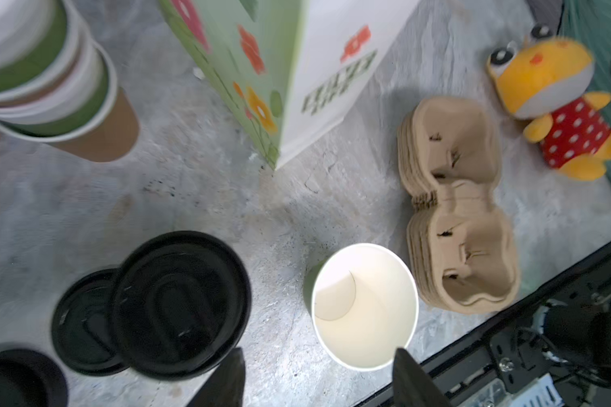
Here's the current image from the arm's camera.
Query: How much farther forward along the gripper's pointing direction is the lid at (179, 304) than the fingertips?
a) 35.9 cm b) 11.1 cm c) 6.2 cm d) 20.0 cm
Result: c) 6.2 cm
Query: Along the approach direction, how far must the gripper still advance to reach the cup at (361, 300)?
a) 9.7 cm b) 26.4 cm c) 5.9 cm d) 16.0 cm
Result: d) 16.0 cm
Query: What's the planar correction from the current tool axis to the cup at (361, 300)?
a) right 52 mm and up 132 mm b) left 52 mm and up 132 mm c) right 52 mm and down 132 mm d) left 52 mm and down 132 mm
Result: c) right 52 mm and down 132 mm
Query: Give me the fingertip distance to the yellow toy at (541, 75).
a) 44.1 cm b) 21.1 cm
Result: a) 44.1 cm
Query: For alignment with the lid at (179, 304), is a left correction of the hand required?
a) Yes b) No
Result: a) Yes
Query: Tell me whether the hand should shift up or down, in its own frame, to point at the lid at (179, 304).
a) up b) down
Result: b) down
